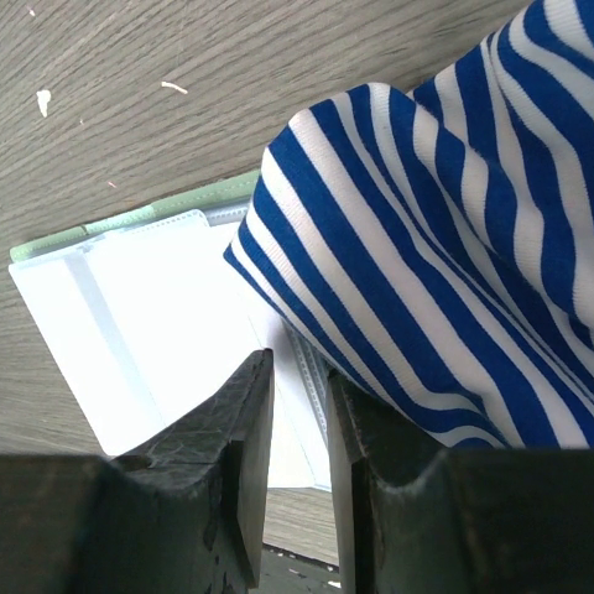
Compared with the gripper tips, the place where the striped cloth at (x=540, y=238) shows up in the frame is higher.
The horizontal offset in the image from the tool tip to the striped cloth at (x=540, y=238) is 39 mm to the right.
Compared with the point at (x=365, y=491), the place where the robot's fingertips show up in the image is higher.
